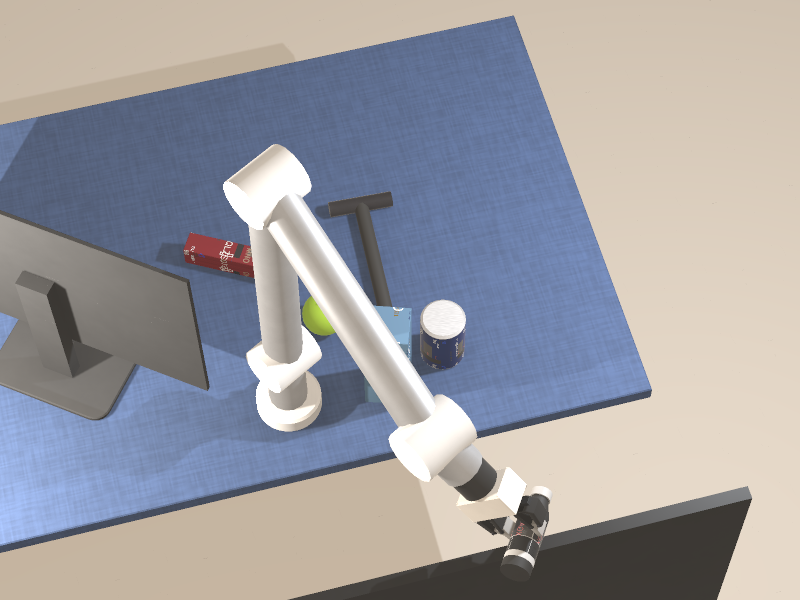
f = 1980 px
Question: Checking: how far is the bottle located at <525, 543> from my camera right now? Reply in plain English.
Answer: Roughly 2.75 metres.

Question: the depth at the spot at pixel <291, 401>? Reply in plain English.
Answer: I'd say 3.19 metres.

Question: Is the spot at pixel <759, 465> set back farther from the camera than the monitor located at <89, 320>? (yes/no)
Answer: Yes

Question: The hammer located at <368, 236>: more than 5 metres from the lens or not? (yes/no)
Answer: No

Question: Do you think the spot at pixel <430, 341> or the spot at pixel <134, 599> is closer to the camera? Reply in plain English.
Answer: That's the spot at pixel <430, 341>.

